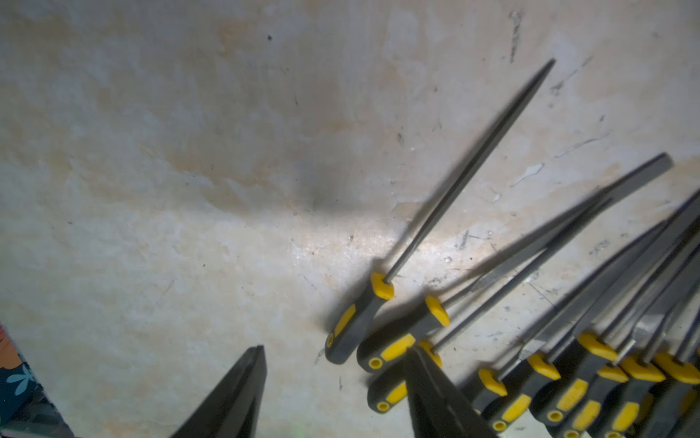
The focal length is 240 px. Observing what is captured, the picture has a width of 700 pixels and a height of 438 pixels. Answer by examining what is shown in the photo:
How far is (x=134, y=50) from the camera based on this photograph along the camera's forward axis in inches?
4.65

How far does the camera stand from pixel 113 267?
0.17 metres

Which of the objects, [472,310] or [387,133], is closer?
[387,133]

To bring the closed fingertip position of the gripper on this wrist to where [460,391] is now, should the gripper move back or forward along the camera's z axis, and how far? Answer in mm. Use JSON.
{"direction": "back", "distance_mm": 24}

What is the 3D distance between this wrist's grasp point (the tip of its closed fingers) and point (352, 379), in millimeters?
104

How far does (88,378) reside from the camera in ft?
0.72

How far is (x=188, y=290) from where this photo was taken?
0.554ft

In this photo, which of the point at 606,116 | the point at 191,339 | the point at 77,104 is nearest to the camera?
the point at 606,116

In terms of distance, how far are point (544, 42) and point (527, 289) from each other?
11.5cm

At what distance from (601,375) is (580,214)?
9.6 centimetres

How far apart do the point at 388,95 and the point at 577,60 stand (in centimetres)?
7.6

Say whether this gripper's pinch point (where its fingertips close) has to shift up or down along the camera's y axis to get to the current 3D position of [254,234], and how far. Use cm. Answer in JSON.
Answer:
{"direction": "up", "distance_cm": 4.2}

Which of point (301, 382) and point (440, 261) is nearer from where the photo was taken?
point (440, 261)

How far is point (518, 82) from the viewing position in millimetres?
104

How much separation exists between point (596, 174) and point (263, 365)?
16.7 cm

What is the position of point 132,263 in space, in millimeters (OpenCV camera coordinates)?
(-140, 27, 166)

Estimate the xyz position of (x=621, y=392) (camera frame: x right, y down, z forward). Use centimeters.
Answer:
(16.8, 9.6, 14.6)

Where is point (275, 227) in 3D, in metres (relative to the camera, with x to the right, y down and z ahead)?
(-0.038, 0.004, 0.143)

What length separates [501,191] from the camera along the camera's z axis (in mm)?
121

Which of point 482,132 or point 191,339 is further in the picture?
point 191,339

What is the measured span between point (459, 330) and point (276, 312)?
0.12 m

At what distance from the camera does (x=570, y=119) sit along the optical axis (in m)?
0.11

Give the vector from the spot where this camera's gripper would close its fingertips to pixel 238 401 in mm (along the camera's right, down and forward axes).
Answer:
(-29, -1, -25)

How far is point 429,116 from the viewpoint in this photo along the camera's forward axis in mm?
113

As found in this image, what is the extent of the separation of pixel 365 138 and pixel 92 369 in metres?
0.30

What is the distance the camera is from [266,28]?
0.11 metres

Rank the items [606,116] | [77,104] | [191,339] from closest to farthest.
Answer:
[606,116] → [77,104] → [191,339]
